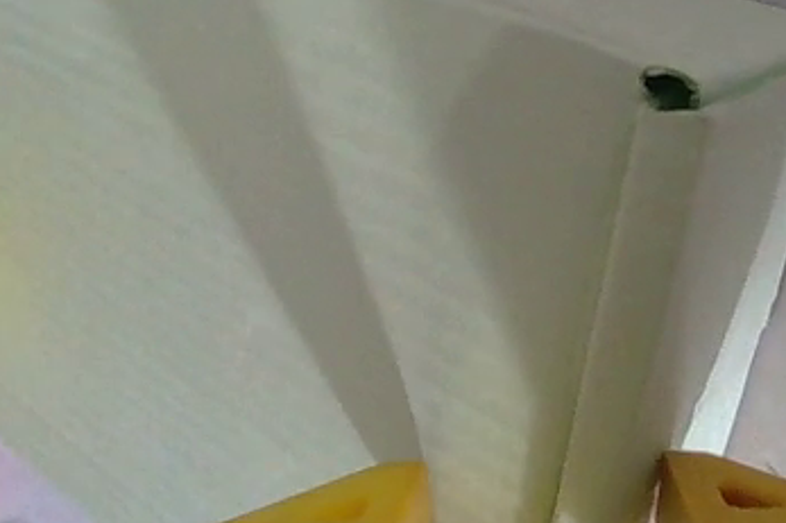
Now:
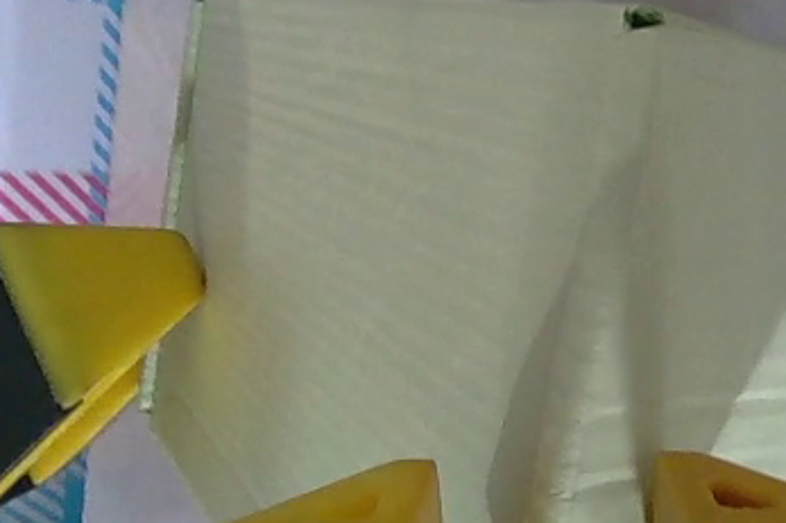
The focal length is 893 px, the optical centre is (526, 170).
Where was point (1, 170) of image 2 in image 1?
out of view
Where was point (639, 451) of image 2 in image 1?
moved
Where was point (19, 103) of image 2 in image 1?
out of view
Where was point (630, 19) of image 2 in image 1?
moved
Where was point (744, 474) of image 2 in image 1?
on the gripper
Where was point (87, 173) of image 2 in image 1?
out of view
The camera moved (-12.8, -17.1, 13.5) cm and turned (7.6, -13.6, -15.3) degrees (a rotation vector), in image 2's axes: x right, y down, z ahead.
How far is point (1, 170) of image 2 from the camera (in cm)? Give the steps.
In image 1: out of view, so can't triangulate
Depth ≈ 43.9 cm
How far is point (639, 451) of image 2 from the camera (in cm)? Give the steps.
In image 1: it moved, so can't triangulate
Depth ≈ 9.5 cm
